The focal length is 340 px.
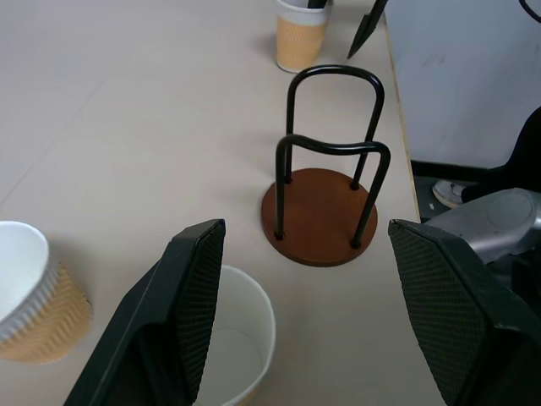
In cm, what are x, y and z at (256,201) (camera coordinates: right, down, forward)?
(-1.3, -0.3, 31.2)

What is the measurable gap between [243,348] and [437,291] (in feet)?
0.533

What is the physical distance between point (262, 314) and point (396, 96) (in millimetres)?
329

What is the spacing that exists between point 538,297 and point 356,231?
286 millimetres

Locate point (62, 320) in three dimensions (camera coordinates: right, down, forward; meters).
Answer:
(-0.124, 0.069, 0.195)

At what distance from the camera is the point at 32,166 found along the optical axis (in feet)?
1.130

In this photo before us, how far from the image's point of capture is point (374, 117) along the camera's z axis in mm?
245

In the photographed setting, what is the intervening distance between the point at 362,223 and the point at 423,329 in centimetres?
16.3

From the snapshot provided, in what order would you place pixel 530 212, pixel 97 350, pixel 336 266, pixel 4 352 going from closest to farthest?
pixel 97 350, pixel 4 352, pixel 336 266, pixel 530 212

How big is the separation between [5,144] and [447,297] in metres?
0.453

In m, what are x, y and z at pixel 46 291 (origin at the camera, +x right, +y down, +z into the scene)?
(-0.120, 0.046, 0.176)

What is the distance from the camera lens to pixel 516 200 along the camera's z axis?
407 mm

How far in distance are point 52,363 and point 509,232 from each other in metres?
0.481

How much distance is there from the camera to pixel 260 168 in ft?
1.102

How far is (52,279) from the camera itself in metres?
0.181

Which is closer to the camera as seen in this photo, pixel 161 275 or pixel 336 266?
pixel 161 275

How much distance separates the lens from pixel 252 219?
0.299 meters

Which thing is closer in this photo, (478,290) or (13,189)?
(478,290)

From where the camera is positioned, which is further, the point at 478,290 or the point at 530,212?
the point at 530,212

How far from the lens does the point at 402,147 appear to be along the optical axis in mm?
348

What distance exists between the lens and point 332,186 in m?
0.306

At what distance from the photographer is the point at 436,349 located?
75 mm

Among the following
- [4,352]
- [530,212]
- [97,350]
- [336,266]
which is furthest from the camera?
[530,212]
